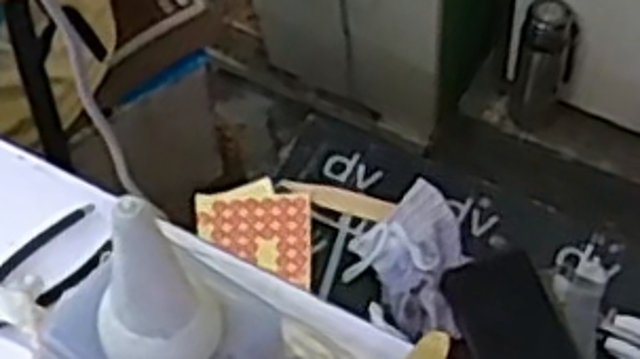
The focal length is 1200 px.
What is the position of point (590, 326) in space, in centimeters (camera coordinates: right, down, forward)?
(21.6, 11.7, 95.4)

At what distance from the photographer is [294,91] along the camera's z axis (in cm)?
193.3

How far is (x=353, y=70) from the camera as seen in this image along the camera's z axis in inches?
71.55

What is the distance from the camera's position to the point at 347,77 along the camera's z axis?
6.037 ft

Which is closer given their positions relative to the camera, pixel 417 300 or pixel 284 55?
pixel 417 300

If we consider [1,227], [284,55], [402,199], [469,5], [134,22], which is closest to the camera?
[1,227]

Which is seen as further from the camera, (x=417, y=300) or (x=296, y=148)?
(x=296, y=148)

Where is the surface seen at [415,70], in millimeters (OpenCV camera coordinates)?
(139, -159, 1752)

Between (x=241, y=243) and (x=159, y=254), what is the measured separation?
0.408m

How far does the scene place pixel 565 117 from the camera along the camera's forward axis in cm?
175.4

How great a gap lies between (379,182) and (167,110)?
1.279 ft

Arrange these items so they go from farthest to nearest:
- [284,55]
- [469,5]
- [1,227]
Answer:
[284,55] > [469,5] > [1,227]

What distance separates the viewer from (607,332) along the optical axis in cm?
95.2

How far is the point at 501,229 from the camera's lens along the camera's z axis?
1.016 m

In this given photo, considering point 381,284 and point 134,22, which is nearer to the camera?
point 381,284

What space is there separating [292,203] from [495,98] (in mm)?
811

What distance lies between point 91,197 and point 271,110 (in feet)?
3.312

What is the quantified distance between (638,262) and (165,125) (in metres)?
0.604

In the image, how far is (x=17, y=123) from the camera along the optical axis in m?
1.207

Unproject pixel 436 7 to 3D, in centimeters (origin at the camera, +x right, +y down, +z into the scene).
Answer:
(15.5, -23.0, 160.1)

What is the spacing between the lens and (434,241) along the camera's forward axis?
994 millimetres

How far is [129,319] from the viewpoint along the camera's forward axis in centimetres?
66.7

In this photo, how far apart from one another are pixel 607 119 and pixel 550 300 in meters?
0.840
